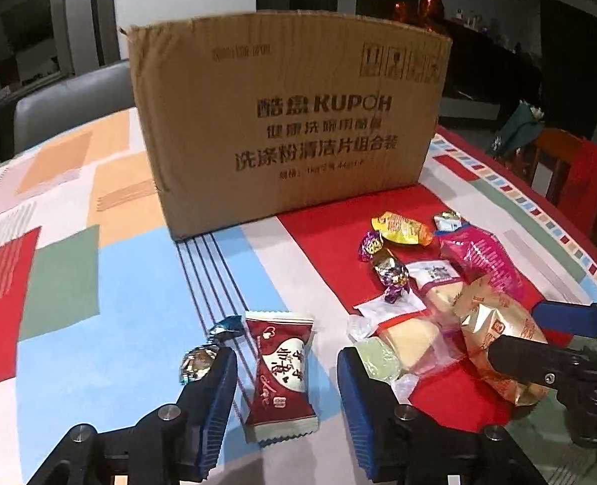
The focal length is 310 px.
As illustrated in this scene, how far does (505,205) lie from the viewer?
0.927 feet

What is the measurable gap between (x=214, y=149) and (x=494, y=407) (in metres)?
0.220

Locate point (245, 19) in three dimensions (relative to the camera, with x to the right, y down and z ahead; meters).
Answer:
(-0.026, -0.119, 0.130)

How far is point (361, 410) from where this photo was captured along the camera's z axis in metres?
0.078

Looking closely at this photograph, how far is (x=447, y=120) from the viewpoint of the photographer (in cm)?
258.1

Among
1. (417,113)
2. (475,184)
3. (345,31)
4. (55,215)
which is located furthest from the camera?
(475,184)

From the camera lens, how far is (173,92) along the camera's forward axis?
141 millimetres

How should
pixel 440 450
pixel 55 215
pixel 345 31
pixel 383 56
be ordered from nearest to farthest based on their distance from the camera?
pixel 440 450, pixel 345 31, pixel 383 56, pixel 55 215

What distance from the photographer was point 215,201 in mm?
201

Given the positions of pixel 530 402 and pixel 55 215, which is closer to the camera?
pixel 530 402

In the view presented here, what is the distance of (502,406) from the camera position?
0.125 m

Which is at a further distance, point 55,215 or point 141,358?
point 55,215

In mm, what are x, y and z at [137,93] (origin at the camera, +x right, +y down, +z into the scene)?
(-85, -83, 135)

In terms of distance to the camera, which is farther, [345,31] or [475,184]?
[475,184]

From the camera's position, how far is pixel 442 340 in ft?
0.491

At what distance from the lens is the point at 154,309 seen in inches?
6.56

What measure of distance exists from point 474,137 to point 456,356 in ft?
10.460

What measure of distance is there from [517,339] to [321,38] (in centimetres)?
18.9

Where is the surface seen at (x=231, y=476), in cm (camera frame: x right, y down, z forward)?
(-2.9, 10.0, 10.1)

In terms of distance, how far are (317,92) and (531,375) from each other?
0.191m

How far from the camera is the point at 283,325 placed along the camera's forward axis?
146 mm

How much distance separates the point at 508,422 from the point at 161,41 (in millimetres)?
269

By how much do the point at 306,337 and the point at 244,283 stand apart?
0.190 feet
